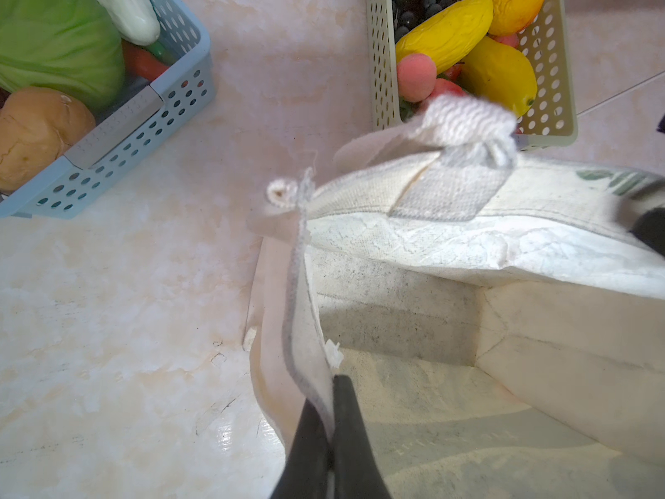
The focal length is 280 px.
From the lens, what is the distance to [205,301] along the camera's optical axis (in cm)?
28.9

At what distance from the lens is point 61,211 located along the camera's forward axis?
0.245m

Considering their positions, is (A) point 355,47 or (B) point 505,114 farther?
(A) point 355,47

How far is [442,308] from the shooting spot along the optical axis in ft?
1.041

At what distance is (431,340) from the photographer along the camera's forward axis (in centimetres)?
31.5

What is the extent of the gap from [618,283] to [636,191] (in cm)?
6.5

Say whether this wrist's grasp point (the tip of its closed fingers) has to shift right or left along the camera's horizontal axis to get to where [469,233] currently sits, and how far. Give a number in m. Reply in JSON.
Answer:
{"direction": "right", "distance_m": 0.071}

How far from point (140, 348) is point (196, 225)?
0.412 feet

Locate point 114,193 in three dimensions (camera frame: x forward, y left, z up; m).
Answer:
(0.276, 0.223, 0.054)

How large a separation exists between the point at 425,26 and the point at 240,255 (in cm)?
29.3

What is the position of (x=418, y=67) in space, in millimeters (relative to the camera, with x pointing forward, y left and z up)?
(256, -80, 160)

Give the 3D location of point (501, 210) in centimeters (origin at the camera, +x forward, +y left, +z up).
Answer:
(12.7, -7.6, 1.7)

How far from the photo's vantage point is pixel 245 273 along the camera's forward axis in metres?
0.299

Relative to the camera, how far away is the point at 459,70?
0.332m

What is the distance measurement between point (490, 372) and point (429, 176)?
283 millimetres

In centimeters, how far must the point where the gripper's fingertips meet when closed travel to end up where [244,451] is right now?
25.8

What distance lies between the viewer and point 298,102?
0.322m

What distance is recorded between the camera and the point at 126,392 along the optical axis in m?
0.270

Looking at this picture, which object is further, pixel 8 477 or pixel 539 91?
pixel 539 91

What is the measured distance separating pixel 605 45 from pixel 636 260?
1.627 feet

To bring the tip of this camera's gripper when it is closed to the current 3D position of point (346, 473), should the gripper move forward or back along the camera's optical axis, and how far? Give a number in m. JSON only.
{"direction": "back", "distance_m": 0.035}

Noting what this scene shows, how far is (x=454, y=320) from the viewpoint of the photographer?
0.320 meters

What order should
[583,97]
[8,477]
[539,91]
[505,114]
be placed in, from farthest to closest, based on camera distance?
[583,97] > [539,91] > [8,477] > [505,114]

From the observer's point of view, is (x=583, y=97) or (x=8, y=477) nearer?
(x=8, y=477)

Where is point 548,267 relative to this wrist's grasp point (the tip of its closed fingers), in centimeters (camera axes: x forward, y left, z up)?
(6.1, -12.2, 3.8)

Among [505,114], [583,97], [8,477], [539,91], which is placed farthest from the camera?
[583,97]

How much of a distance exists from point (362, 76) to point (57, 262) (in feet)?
1.245
